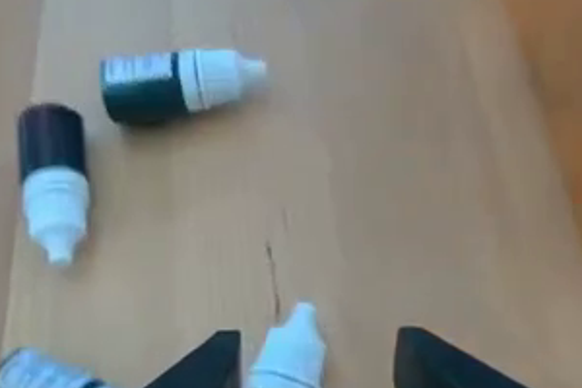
Work out how far the brown-labelled dropper bottle at 49,125 is from the camera's viewpoint. Round it.
about 18 centimeters
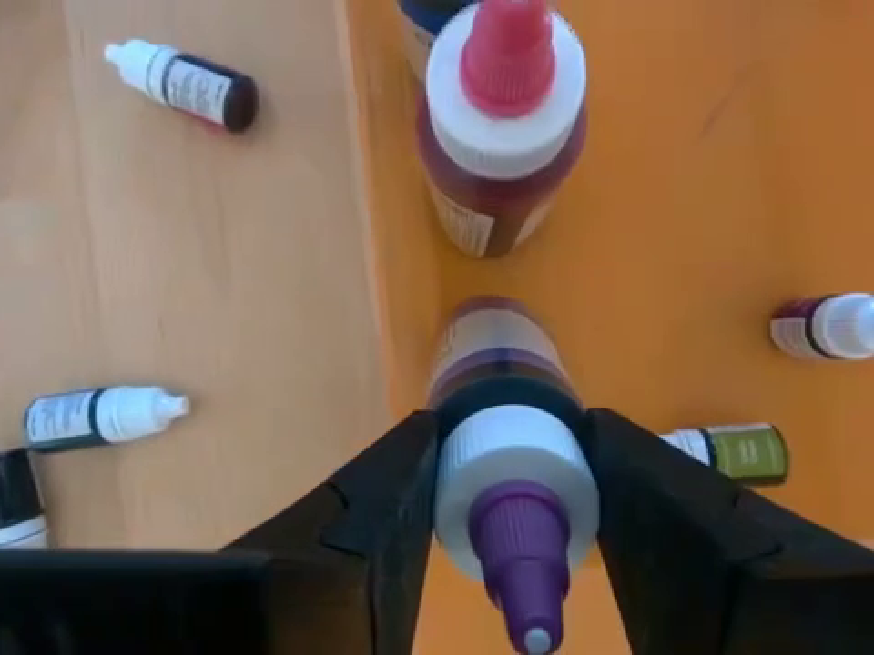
Work out how far the tiny white-capped bottle at 110,415 is from the camera's viewpoint. Round it.
about 18 centimeters
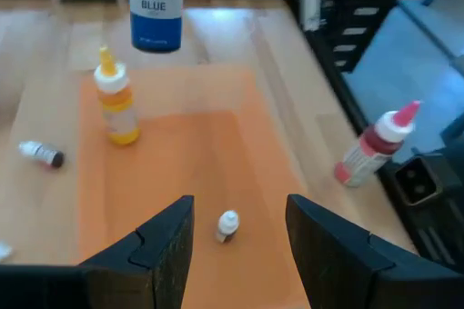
Work out how far the tiny white-capped bottle at 227,224 is from the camera's viewpoint. Round it.
about 26 centimeters
